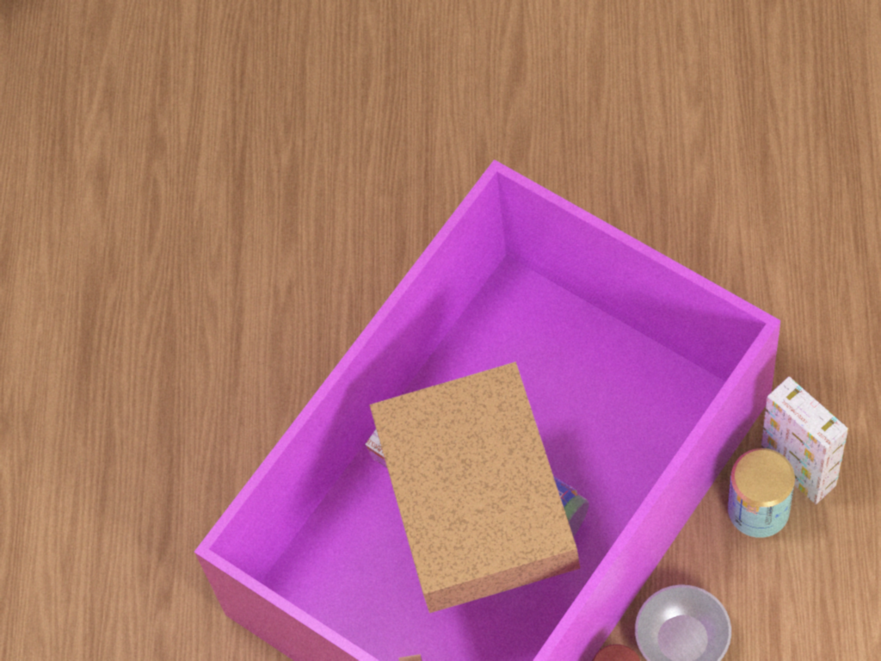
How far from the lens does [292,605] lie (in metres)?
2.555

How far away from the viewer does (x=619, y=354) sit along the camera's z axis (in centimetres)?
289.7

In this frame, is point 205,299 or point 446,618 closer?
point 446,618

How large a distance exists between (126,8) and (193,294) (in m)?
0.462

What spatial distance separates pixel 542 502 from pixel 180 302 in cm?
64.2

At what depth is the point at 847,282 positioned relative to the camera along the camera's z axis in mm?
2919

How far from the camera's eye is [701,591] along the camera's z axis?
2720mm

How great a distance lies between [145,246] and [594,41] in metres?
0.661

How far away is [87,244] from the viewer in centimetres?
302.8

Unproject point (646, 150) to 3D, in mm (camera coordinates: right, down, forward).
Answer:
(270, -236, 3025)

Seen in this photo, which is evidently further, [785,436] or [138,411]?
[138,411]

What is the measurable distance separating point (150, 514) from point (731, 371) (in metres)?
0.739

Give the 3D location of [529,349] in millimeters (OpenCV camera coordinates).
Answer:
(112, 23, 2910)

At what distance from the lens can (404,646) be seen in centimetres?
275.1

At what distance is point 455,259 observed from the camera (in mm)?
2810

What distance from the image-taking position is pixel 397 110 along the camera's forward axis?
121.29 inches
